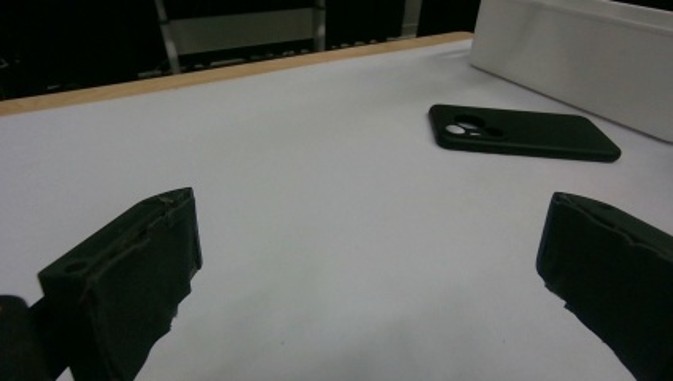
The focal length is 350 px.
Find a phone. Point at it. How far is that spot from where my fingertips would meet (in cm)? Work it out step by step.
Where the fingertips would meet: pixel (365, 213), depth ≈ 11.4 cm
Phone: pixel (470, 129), depth ≈ 31.8 cm
Ahead = object depth − fingertip depth = 31.8 − 11.4 = 20.4 cm
Right of the fingertips ≈ 11.4 cm
Down from the fingertips ≈ -6.5 cm
Straight-line distance = √(ahead² + right² + down²) = √(20.4² + 11.4² + (-6.5)²) = 24.3 cm
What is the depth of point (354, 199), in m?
0.252
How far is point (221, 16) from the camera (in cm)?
155.9
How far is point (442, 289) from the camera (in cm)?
19.5
